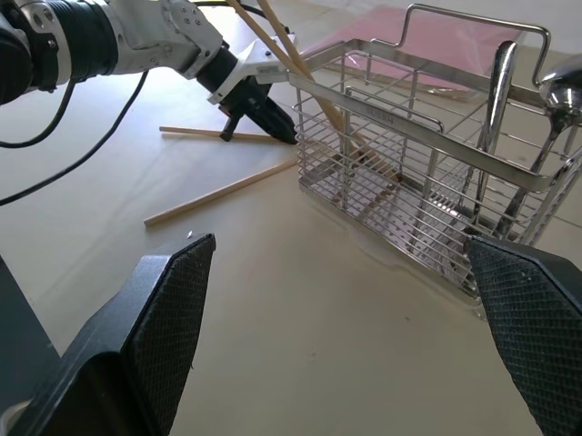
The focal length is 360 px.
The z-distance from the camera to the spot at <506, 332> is 82 mm.
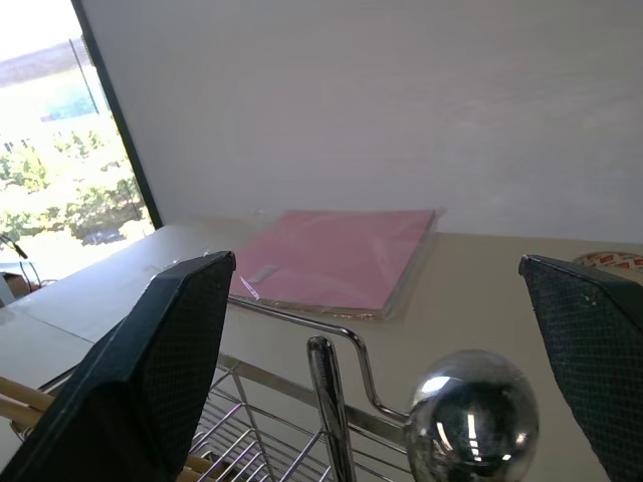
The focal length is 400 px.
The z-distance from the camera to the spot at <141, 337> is 61 mm.
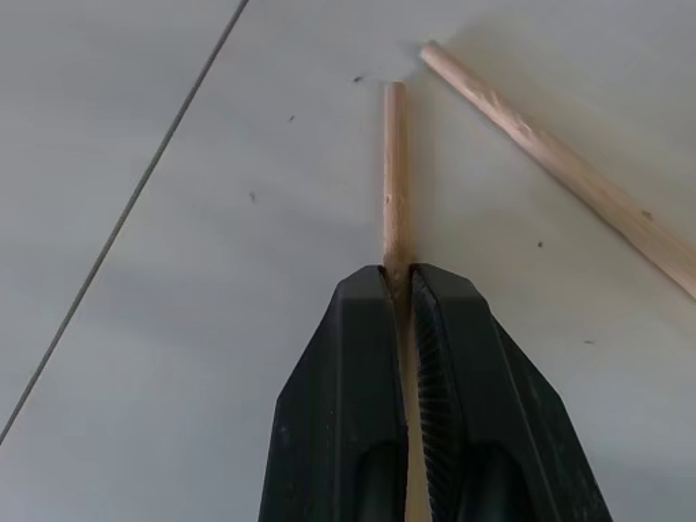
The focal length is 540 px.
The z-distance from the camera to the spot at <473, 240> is 104 mm.
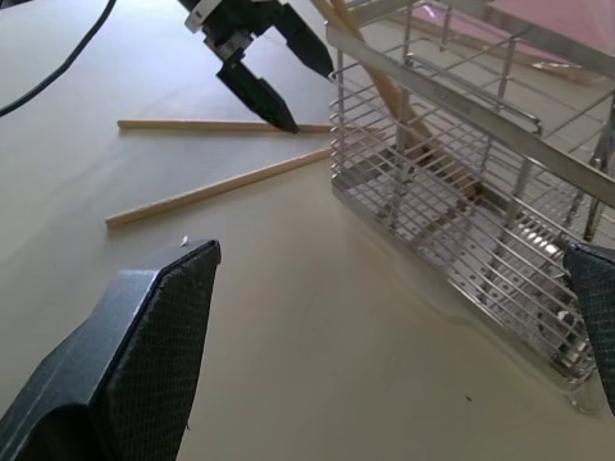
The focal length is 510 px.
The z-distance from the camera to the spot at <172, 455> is 75 mm.
